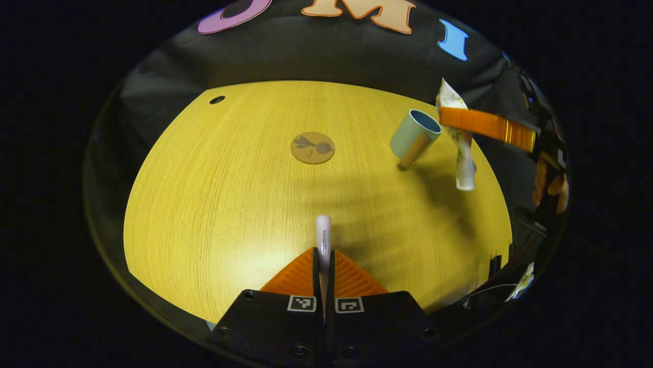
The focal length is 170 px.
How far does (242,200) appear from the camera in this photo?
0.722 feet

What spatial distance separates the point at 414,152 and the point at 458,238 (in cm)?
21.8

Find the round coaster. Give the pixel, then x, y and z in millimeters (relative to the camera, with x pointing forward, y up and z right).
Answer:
[312,148], at (283, 78, -24)

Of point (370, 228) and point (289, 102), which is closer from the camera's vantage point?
point (370, 228)

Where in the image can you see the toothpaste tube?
[459,141]

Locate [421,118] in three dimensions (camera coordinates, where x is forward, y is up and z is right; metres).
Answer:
(0.266, 0.160, 0.194)

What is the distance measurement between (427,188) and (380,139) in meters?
0.152

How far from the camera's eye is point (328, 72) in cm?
42.3

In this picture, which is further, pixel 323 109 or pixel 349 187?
pixel 323 109

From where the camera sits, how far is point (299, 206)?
0.229 meters

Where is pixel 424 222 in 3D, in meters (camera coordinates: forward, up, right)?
(0.240, -0.070, 0.170)

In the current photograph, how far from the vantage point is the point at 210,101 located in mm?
344

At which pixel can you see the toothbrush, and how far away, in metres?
(323, 239), 0.141 metres

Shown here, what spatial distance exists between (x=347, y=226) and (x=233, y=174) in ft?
0.670

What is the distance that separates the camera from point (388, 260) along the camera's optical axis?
7.99 inches

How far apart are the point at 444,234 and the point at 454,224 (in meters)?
0.043

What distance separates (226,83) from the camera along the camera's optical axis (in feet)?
1.266

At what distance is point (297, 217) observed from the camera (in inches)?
8.67

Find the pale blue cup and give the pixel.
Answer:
(414,134)

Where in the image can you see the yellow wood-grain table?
(214, 204)

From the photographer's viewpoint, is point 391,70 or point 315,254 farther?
point 391,70

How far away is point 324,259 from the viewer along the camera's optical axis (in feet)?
0.438
